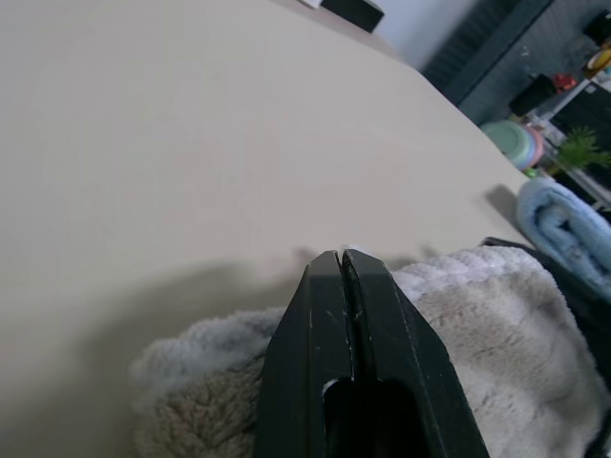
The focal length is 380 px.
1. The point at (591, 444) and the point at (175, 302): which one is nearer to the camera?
point at (175, 302)
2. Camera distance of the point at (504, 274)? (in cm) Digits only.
12.2
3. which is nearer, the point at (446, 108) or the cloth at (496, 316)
cloth at (496, 316)
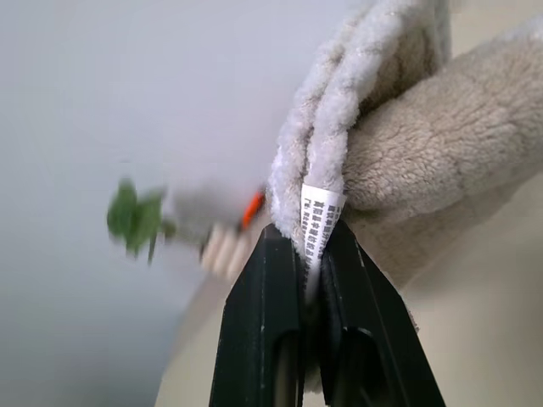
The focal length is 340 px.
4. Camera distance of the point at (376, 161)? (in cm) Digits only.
8.2
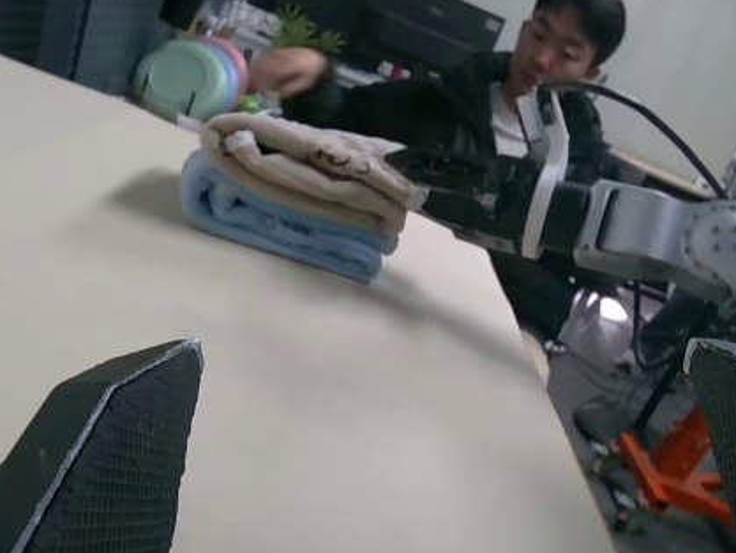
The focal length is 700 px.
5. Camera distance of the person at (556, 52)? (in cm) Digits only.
113.6
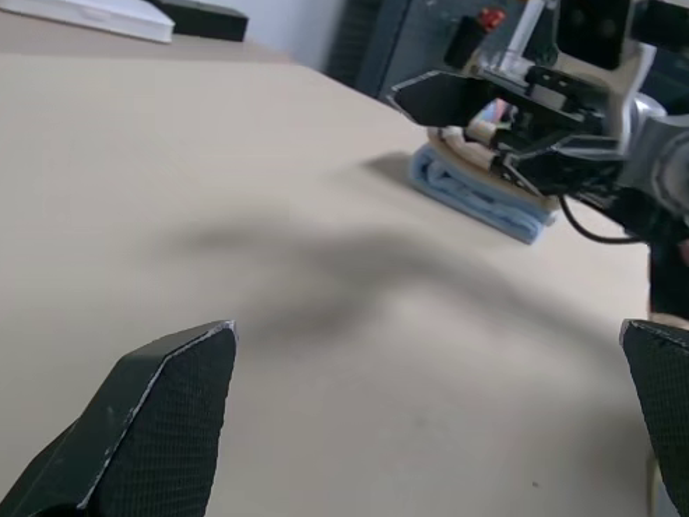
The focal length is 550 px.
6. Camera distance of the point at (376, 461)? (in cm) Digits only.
22.1
